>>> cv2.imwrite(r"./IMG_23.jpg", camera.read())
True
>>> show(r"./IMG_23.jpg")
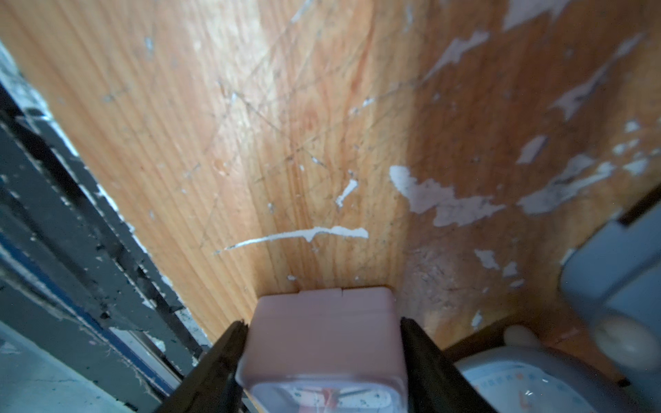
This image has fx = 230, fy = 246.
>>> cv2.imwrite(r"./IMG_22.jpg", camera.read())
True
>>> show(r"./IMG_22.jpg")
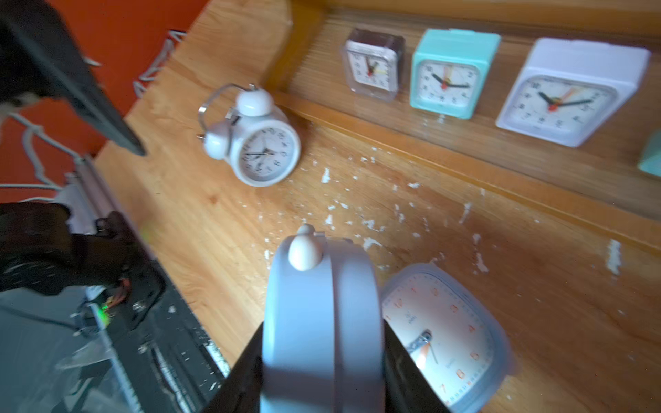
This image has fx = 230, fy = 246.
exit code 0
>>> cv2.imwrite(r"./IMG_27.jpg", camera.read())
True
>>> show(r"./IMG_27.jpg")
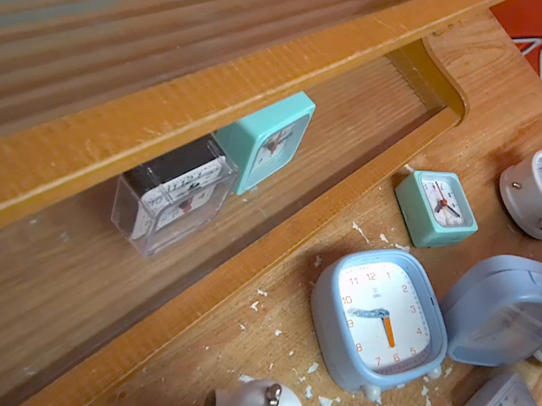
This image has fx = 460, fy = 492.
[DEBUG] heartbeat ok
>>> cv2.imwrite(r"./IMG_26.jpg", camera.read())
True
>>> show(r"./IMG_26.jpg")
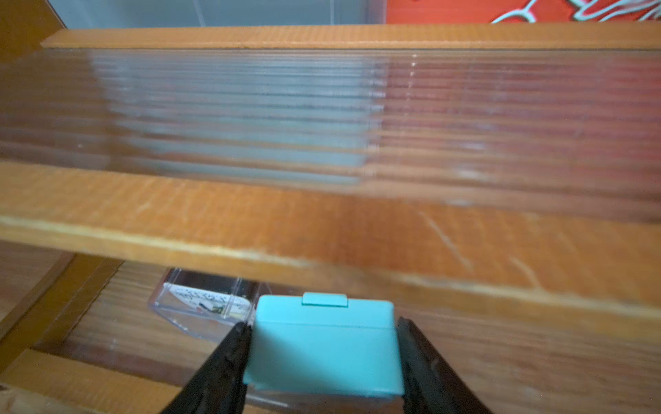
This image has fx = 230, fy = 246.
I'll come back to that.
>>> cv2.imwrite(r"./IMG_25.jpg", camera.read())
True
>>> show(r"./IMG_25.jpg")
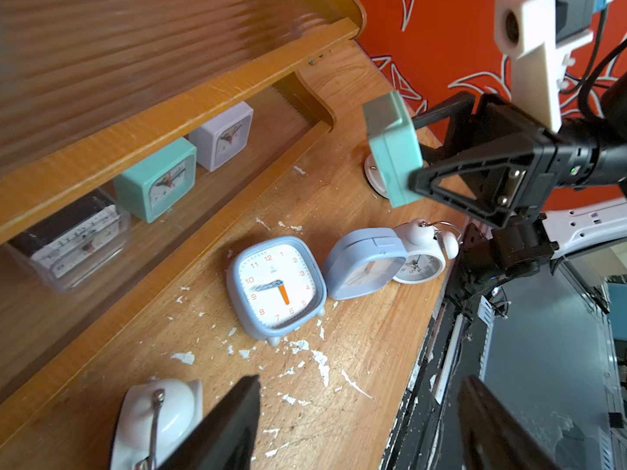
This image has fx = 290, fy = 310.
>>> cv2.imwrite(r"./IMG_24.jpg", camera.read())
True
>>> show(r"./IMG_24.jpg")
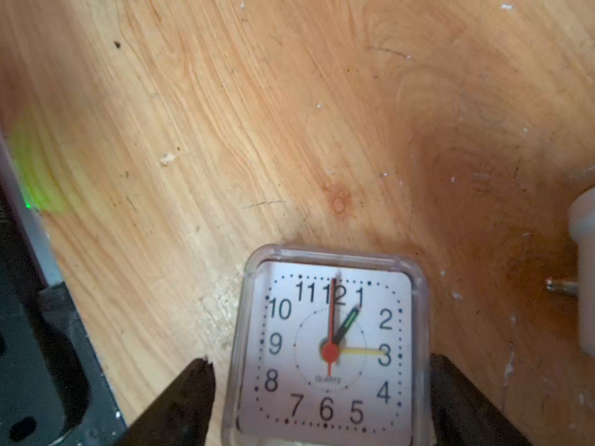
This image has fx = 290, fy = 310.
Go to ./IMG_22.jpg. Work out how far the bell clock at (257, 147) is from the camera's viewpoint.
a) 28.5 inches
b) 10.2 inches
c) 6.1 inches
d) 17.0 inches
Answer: b
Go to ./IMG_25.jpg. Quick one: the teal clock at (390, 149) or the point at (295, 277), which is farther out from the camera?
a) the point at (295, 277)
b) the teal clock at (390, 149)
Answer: a
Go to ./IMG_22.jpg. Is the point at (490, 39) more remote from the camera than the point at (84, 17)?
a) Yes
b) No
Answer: b
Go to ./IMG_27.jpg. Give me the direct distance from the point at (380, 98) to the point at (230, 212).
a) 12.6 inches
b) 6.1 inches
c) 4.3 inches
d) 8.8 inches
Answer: d
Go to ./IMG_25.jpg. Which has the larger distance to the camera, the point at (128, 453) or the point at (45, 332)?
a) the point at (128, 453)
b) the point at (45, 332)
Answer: b
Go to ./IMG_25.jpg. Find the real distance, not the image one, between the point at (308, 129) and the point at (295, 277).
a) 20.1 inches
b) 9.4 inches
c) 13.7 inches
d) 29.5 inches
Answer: b
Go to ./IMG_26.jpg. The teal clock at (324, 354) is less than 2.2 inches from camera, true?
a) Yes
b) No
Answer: b
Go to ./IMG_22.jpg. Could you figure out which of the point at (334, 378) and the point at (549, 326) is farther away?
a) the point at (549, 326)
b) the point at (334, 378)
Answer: a
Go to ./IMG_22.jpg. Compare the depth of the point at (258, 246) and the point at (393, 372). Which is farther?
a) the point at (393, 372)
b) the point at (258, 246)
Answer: b
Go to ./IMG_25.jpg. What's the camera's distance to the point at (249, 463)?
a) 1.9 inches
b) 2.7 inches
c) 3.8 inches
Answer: c
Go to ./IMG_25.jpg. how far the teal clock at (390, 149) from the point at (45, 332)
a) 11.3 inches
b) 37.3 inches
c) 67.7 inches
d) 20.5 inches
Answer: a
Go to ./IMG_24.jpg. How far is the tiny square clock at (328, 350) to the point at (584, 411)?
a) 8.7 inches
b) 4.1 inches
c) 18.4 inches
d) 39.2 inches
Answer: b
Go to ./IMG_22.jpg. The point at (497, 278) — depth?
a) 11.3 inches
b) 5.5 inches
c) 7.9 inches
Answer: c
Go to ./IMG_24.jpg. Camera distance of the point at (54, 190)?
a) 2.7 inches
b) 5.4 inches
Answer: b
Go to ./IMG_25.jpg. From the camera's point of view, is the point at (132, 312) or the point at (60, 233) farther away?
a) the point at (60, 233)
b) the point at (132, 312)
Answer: b
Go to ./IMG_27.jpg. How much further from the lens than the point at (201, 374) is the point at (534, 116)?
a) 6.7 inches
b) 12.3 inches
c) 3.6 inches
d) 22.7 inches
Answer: b
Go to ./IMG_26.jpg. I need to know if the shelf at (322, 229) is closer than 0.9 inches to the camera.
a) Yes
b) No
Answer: b
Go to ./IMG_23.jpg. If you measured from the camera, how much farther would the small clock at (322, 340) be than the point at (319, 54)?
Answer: 0.9 inches
